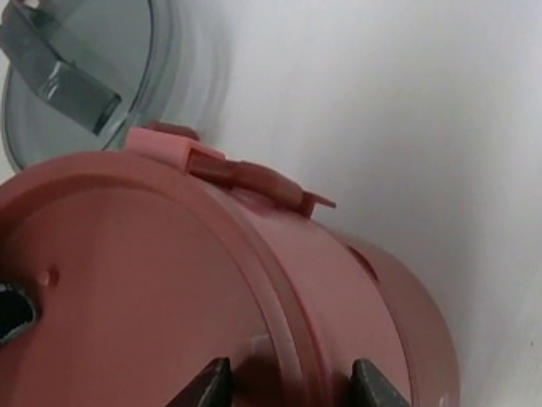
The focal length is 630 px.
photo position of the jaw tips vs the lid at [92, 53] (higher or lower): Lower.
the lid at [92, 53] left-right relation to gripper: Left.
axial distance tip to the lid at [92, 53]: 247 millimetres.
